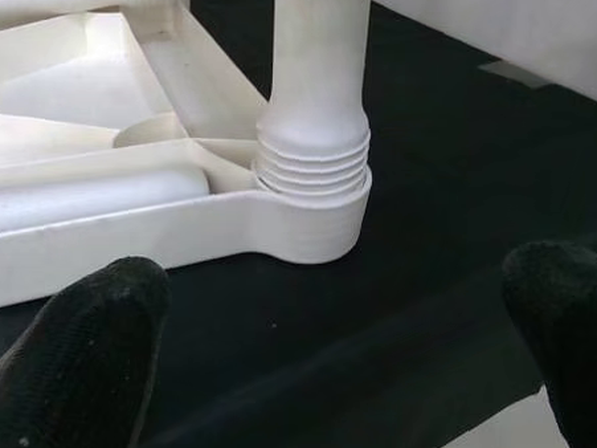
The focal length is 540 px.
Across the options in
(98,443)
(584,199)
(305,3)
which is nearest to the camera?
(98,443)

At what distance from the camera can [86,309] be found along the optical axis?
0.074m

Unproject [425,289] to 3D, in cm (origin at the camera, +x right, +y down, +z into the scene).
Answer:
(6.3, 3.2, 26.7)

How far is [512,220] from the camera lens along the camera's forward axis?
31.9 cm

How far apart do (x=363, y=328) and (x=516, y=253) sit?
0.509 ft

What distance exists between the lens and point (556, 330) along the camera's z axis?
8.3 cm

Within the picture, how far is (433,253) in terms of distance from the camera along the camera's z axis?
0.943 feet

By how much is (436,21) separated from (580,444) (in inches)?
21.88

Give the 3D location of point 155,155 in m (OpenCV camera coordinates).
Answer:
(-0.069, -0.033, 0.258)

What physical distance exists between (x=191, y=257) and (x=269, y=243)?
0.126 ft

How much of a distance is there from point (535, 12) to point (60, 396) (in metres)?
0.516

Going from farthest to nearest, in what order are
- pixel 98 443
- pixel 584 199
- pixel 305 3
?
pixel 584 199, pixel 305 3, pixel 98 443

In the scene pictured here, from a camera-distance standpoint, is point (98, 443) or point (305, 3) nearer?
point (98, 443)

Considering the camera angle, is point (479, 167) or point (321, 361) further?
point (479, 167)

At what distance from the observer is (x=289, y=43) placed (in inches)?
8.58

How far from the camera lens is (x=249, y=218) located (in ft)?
0.821

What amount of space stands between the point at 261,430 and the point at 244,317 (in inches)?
1.91

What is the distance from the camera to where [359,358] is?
0.783ft

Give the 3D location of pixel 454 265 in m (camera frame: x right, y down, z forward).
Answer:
(0.082, 0.022, 0.282)

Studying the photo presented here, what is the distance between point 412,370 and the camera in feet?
0.832

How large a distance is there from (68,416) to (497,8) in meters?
0.539

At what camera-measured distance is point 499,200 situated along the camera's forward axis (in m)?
0.336

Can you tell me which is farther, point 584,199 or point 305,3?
point 584,199
